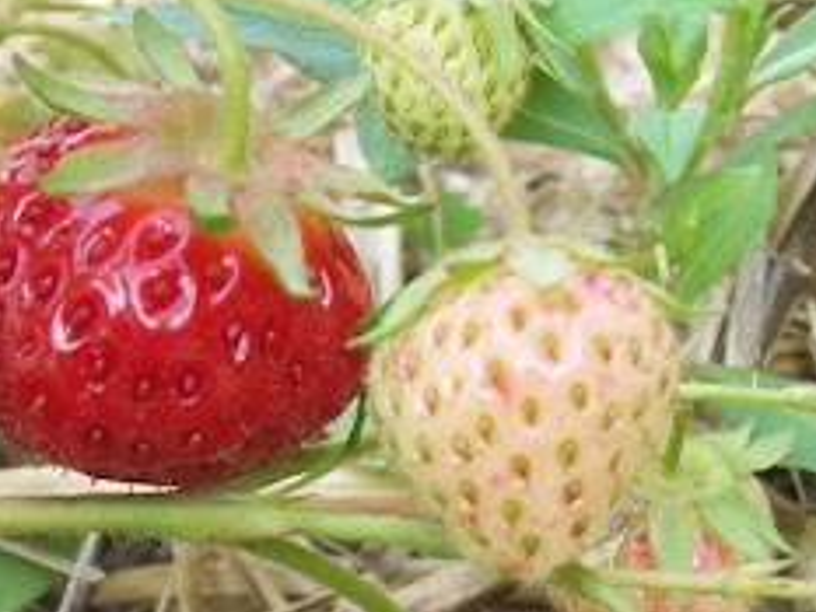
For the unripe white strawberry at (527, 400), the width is 0.023 m.
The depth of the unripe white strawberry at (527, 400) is 0.219 m.
